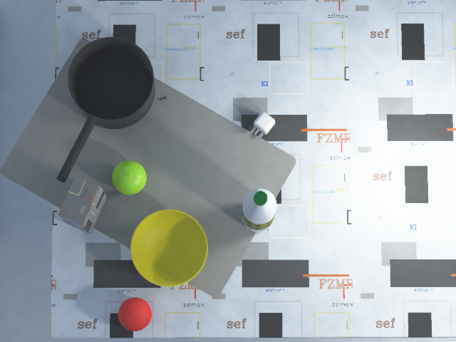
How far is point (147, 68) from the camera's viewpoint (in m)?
3.389

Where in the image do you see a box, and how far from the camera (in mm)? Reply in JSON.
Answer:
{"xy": [83, 204], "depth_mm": 3169}

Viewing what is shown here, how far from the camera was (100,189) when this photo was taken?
3199 millimetres

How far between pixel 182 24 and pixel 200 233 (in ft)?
1.695

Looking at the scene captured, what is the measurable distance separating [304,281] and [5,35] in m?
1.428

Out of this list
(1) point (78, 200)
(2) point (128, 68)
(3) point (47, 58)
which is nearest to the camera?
(1) point (78, 200)

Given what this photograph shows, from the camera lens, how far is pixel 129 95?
3.378 m

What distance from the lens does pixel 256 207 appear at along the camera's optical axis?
3093mm

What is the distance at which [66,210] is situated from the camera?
3167mm

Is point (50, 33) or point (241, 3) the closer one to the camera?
point (241, 3)

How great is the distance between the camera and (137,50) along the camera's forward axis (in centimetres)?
331.1

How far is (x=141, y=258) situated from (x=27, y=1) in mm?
1268

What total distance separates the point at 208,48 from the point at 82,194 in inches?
19.75

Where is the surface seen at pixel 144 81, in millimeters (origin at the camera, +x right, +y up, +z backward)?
(-199, 214, -3383)

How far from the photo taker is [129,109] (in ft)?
11.064

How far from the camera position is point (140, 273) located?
3249 mm

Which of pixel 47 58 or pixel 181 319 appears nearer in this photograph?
pixel 181 319

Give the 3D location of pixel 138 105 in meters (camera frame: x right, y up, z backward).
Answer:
(-0.214, 0.156, -3.374)

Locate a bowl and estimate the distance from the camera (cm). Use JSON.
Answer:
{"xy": [169, 248], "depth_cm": 331.8}
